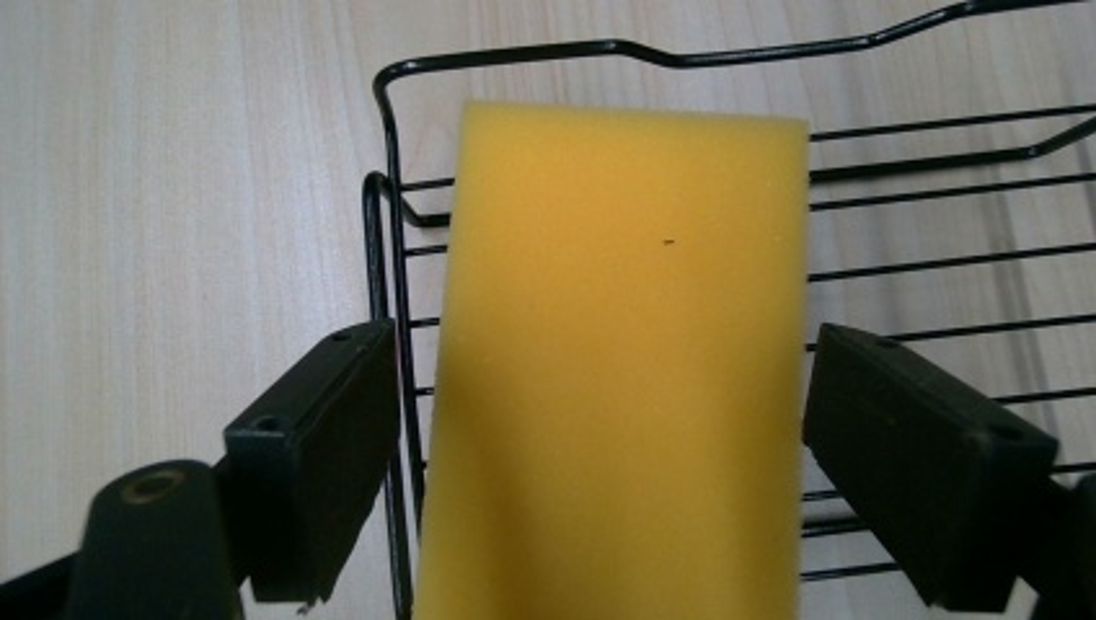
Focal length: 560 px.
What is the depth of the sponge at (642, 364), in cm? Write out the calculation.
Real size ≈ 6.7 cm
Edge pixels: (438, 360), (800, 368)
Apparent size = √((800 - 438)² + (368 - 360)²) = 362 px
Depth = focal length · real size / apparent size = 560 · 6.7 / 362 = 10.4 cm
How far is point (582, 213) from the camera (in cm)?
10.8
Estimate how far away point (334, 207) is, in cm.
17.9
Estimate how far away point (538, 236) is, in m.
0.108
